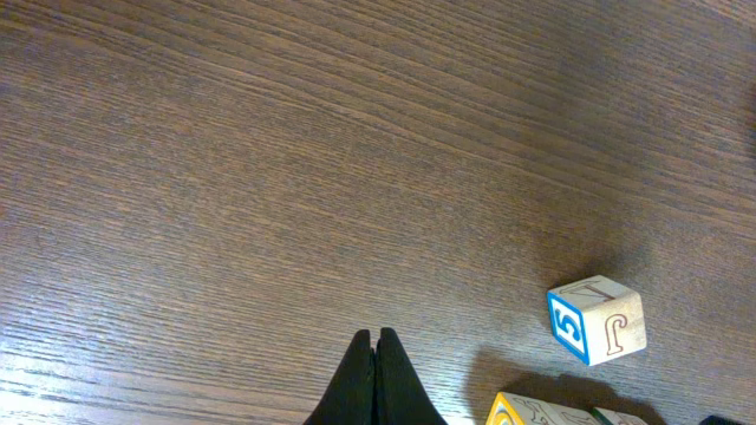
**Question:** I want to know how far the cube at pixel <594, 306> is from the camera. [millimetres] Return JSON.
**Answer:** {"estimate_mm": 178}

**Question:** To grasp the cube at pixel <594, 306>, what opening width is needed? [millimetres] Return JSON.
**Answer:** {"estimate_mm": 44}

